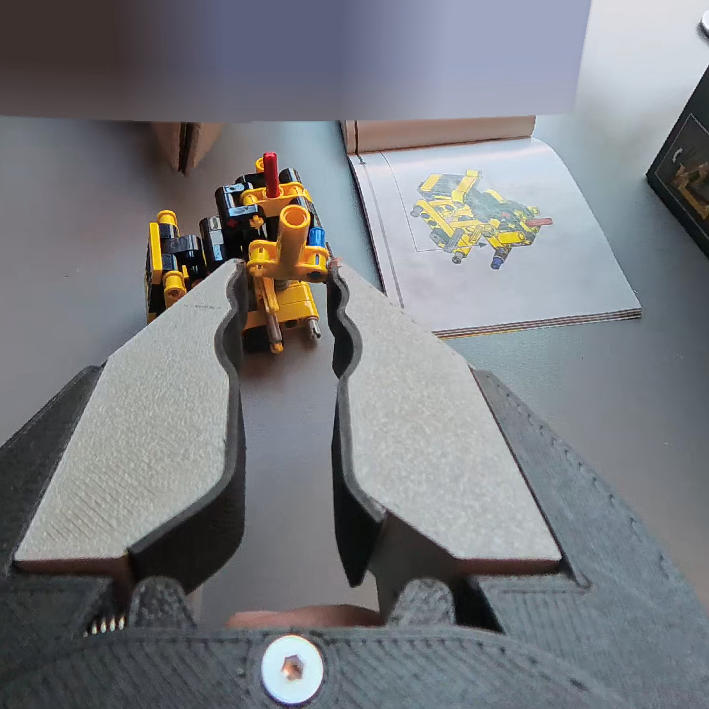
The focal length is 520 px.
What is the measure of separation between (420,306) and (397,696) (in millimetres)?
177

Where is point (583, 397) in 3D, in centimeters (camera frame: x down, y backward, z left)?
(1.5, -20.4, -8.2)

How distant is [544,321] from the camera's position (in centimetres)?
22.1

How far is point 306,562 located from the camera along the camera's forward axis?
0.165 m

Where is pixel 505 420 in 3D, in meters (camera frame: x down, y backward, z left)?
(0.010, -0.090, -0.024)

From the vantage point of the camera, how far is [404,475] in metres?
0.078

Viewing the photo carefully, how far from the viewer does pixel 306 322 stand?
210 millimetres

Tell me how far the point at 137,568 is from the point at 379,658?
0.030 metres

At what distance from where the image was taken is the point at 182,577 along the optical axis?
0.229 ft

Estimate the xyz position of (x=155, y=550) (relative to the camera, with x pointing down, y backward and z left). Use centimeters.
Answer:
(2.4, -6.4, 2.5)

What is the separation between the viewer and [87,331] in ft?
0.663

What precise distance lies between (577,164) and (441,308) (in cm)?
12.5

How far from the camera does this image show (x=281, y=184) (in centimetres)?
17.5

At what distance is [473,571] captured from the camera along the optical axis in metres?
0.068

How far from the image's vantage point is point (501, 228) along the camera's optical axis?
0.242 meters
